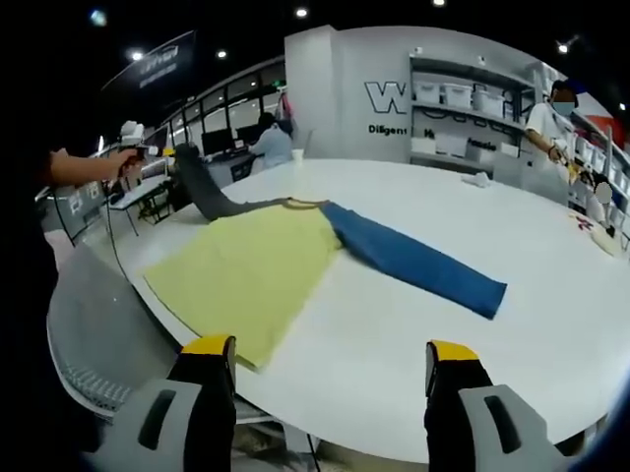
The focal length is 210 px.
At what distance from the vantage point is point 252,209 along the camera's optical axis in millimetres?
549

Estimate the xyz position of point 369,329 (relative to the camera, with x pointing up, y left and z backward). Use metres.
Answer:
(-0.096, -0.049, -0.222)

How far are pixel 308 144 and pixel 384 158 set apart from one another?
3.356ft

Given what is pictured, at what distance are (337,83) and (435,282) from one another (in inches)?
112.46

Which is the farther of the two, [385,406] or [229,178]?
[229,178]

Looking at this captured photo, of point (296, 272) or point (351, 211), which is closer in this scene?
point (296, 272)

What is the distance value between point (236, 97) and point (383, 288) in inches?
187.73

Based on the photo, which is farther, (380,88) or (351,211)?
(380,88)

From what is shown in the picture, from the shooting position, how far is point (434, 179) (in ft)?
2.515

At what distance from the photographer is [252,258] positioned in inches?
13.81

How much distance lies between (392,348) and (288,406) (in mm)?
122

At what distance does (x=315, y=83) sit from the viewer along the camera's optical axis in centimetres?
210.3

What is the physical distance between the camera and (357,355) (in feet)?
0.641

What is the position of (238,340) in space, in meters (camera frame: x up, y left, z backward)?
(-0.111, 0.103, -0.210)

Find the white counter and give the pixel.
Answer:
(551, 324)

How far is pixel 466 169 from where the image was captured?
1.982 m

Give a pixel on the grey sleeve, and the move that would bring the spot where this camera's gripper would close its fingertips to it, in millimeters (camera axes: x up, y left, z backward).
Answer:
(202,187), offset (223, 366, -372)

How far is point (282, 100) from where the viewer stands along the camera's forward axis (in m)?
2.264

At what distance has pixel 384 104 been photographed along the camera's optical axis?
7.101ft
